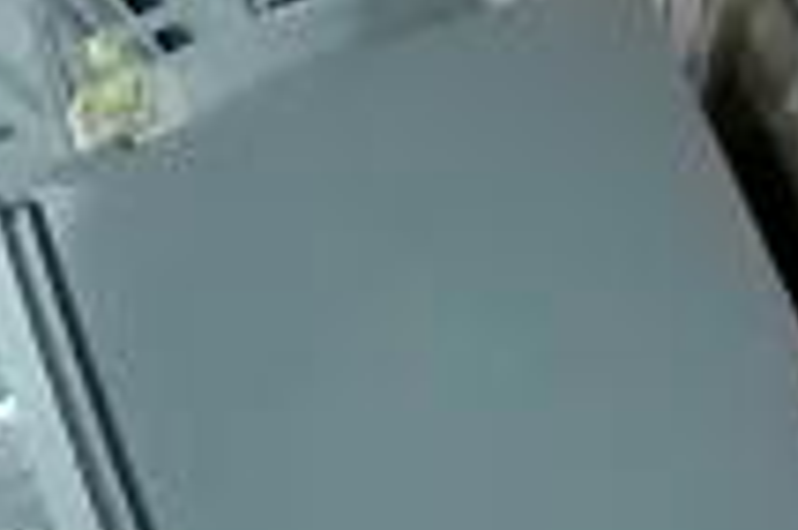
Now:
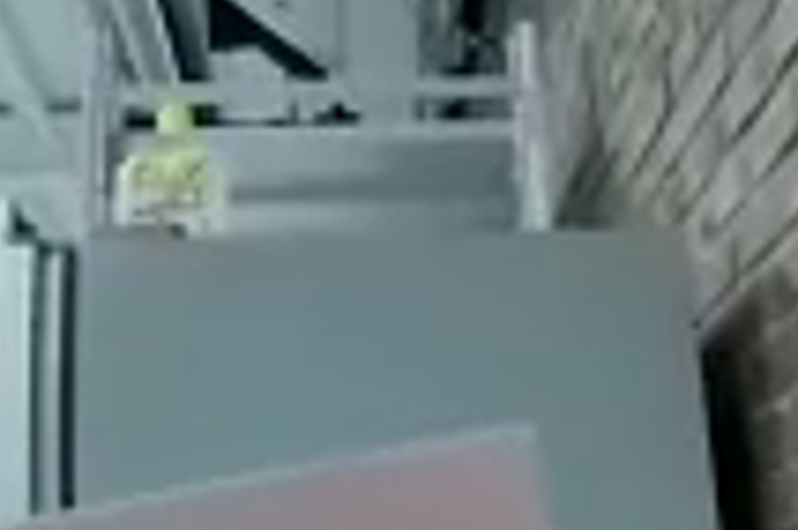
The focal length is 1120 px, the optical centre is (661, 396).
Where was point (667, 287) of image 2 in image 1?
[649, 35]
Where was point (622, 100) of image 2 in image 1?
out of view
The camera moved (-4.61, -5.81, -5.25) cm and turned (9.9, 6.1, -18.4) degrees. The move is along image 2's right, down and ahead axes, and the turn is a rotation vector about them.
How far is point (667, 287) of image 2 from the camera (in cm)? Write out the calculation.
Same point in image 1: (649, 35)
Lens distortion: too large to triangulate
Depth ≈ 91.2 cm
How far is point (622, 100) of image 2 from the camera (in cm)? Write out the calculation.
Same point in image 1: out of view, so can't triangulate
Depth ≈ 135.2 cm
